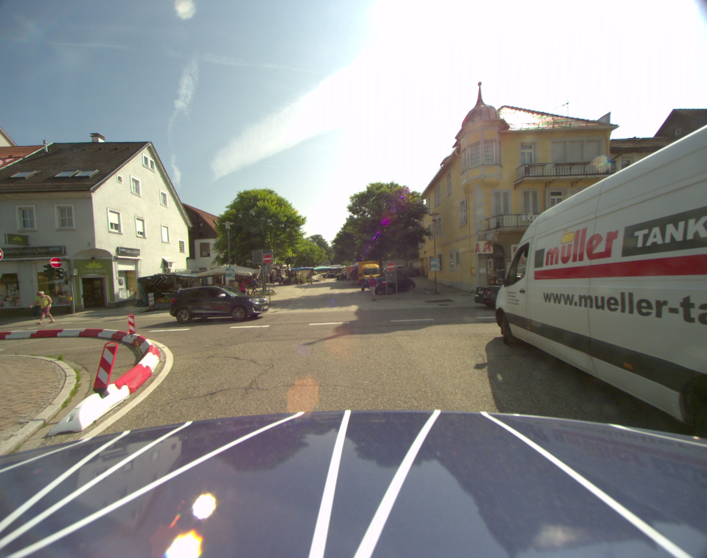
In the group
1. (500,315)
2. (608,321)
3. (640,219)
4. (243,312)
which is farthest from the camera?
(243,312)

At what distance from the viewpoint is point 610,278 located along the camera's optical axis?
8.85 feet

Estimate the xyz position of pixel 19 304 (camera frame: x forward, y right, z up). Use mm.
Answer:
(16435, -21340, -1658)

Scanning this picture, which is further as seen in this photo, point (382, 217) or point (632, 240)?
point (382, 217)

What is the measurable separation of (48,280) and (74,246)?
3440 millimetres

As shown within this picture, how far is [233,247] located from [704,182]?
23.9m

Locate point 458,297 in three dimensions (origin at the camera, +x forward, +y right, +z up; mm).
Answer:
(16839, 6622, -1137)

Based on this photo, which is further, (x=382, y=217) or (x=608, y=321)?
(x=382, y=217)

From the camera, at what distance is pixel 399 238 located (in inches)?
882

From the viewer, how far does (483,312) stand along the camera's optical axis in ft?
35.8

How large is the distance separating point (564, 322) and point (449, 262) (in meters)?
21.1

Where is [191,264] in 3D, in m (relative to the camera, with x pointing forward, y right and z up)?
(30.44, -18.89, 1.69)

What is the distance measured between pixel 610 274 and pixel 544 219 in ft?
5.88

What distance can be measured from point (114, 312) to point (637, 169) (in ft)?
77.2

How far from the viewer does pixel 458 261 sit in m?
21.4

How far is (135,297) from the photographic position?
1988 centimetres

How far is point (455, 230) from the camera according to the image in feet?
70.8

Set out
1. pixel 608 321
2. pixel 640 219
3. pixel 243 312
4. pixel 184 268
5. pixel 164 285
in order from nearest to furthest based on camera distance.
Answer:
1. pixel 640 219
2. pixel 608 321
3. pixel 243 312
4. pixel 164 285
5. pixel 184 268

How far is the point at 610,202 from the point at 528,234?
200 centimetres

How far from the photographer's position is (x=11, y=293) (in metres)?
16.6

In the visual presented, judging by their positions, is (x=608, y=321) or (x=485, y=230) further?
(x=485, y=230)

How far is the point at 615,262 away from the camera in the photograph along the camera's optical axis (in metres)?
2.65

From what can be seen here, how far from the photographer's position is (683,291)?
1981 millimetres
